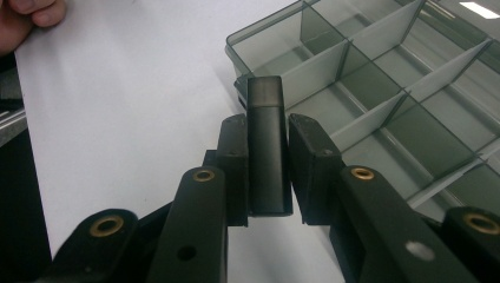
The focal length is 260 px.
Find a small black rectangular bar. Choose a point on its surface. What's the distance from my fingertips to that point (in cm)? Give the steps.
Where the fingertips would meet: pixel (269, 156), depth ≈ 11.2 cm
Small black rectangular bar: pixel (269, 191), depth ≈ 9.3 cm
Forward = object depth − fingertip depth = 9.3 − 11.2 = -1.9 cm
Right of the fingertips ≈ -0.2 cm
Down from the fingertips ≈ 1.2 cm
Distance = √(forward² + right² + down²) = √((-1.9)² + (-0.2)² + 1.2²) = 2.3 cm
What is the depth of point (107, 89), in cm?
22.2
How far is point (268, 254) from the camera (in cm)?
15.2
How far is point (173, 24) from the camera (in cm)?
24.7
